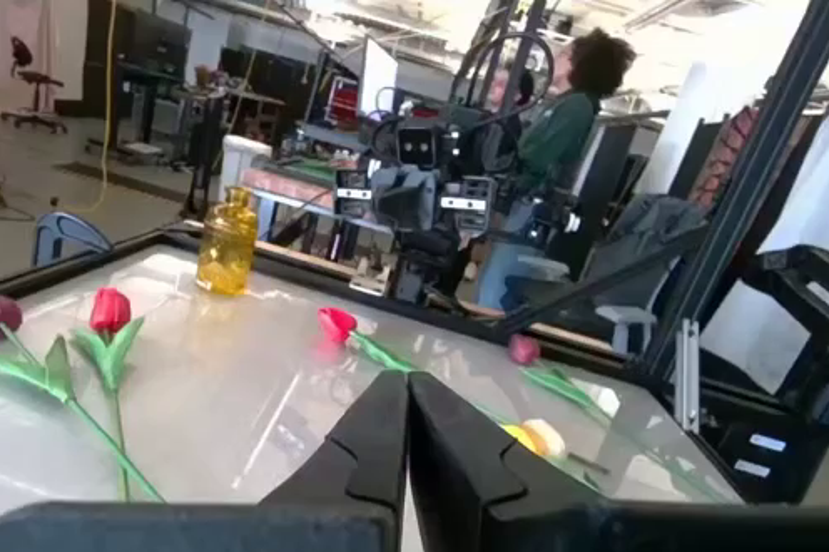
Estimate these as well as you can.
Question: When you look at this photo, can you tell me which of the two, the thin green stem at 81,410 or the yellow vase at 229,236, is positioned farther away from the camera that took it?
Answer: For the thin green stem at 81,410 versus the yellow vase at 229,236, the deeper object is the yellow vase.

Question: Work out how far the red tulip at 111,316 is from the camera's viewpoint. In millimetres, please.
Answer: The red tulip at 111,316 sits 475 millimetres from the camera.

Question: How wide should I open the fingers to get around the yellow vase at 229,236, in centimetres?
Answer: A gripper closing on the yellow vase at 229,236 needs an opening of about 6.1 centimetres.

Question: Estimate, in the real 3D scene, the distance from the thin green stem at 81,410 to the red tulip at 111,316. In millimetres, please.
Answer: Taking depth into account, the thin green stem at 81,410 and the red tulip at 111,316 are 129 millimetres apart.

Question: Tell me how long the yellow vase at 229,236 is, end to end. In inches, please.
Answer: Taking its longest dimension, the yellow vase at 229,236 measures about 5.0 inches.

